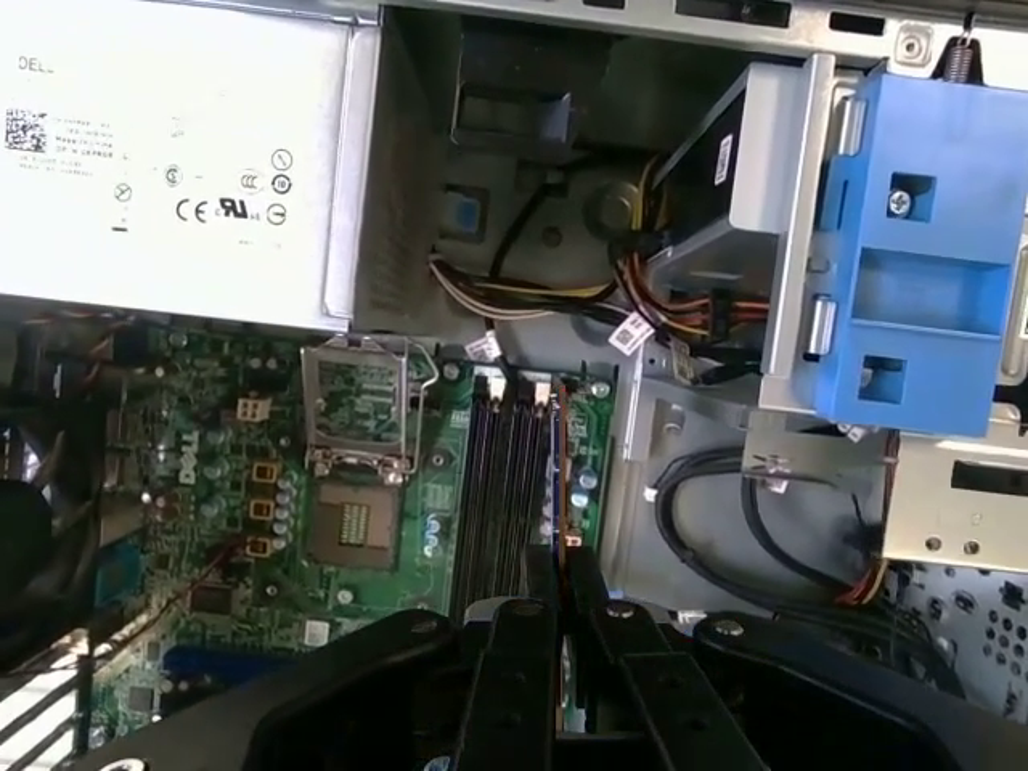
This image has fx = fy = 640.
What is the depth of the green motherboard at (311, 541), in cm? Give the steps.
Physical span ≈ 15.8 cm
Endpoints: (136, 531), (457, 551)
Span in the image = sqrt((457 - 136)^2 + (551 - 531)^2) = 322 px
Depth = focal length * physical span / span in the image = 640 * 15.8 / 322 = 31.4 cm
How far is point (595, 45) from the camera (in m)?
0.154
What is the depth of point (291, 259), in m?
0.160
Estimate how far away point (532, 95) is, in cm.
15.9
